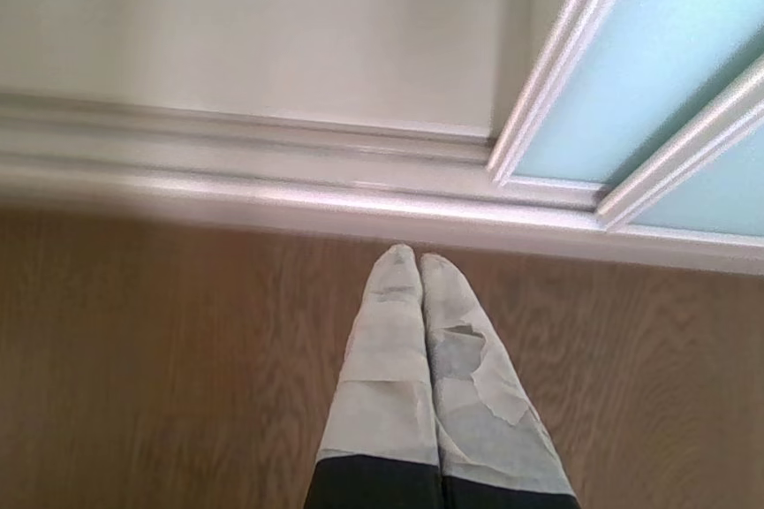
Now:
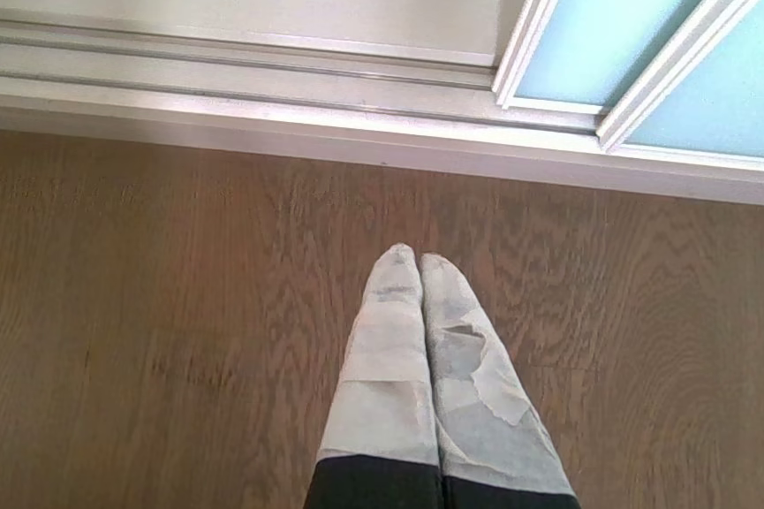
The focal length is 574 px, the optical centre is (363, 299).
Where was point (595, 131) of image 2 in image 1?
[595, 208]
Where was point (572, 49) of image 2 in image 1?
[572, 139]
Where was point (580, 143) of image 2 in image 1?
[580, 221]
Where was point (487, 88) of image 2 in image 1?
[483, 164]
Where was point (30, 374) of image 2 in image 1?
[13, 462]
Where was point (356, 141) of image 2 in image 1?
[348, 218]
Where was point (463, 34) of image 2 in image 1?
[458, 107]
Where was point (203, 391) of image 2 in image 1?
[192, 479]
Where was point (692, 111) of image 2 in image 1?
[697, 201]
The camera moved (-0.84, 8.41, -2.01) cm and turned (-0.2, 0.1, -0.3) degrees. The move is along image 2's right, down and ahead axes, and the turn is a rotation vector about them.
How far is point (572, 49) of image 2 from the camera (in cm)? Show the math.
Match in image 1: (572, 139)
Lens distortion: small
With the camera's turn undone = (572, 139) rotated by (0.2, -0.1, 0.3) degrees = (572, 138)
Shift in y = 138 - 49 = 89 px
Pixels from centre = 138 - 299 = -161 px
Depth = (focal length × move down - pixels from centre × move ahead) / shift = (574 × 8.41 - (-161) × (-2.01)) / 89 = (4827.34 - 323.61) / 89 = 4503.73 / 89 = 50.6 cm
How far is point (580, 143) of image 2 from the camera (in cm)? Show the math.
Match in image 1: (580, 221)
Lens distortion: small
With the camera's turn undone = (580, 221) rotated by (0.2, -0.1, 0.3) degrees = (579, 220)
Shift in y = 220 - 143 = 77 px
Pixels from centre = 220 - 299 = -79 px
Depth = (focal length × move down - pixels from centre × move ahead) / shift = (574 × 8.41 - (-79) × (-2.01)) / 77 = (4827.34 - 158.79) / 77 = 4668.55 / 77 = 60.6 cm
